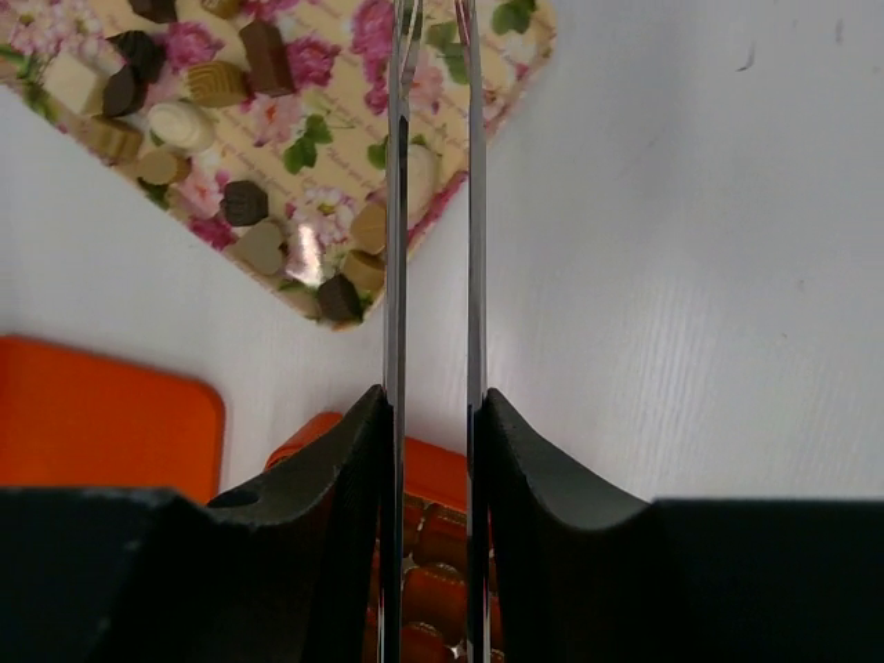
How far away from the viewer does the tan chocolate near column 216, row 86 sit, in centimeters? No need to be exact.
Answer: approximately 29 centimeters
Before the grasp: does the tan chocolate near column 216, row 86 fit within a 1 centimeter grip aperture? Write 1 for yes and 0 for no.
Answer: 0
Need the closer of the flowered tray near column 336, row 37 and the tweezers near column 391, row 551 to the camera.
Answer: the tweezers
